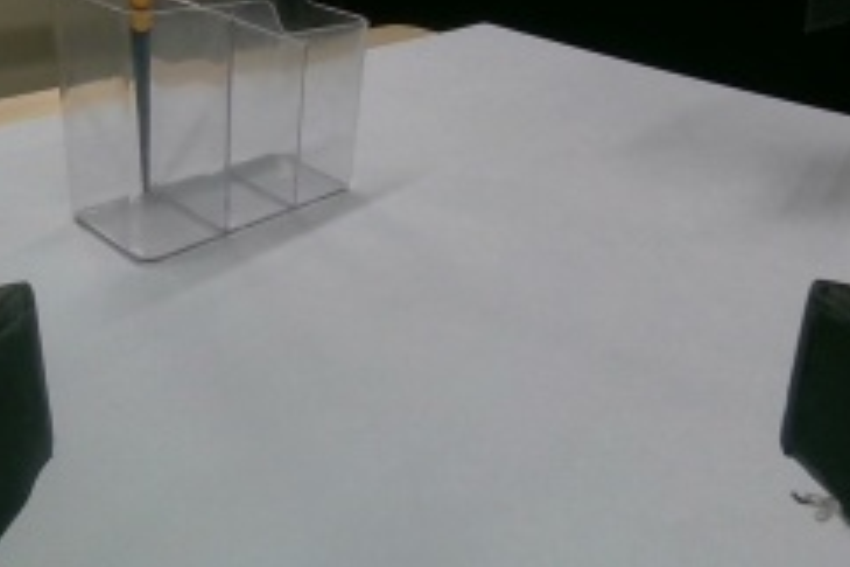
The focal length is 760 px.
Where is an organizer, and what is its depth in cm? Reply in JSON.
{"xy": [232, 152], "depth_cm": 31.5}
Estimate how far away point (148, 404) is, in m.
0.238
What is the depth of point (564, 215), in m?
0.386
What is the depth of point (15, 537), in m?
0.192
